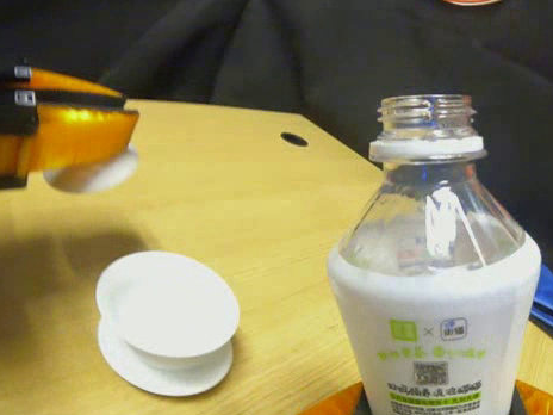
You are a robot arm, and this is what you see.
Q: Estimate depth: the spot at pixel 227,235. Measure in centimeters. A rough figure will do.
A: 38 cm.
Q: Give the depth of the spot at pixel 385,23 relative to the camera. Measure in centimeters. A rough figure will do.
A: 56 cm.
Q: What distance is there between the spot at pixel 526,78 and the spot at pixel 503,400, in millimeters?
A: 499 mm.
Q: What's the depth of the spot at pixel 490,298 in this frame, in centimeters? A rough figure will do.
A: 7 cm.
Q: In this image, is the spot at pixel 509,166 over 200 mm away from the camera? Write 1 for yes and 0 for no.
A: 1
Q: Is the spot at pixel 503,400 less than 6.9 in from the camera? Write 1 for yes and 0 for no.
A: 1
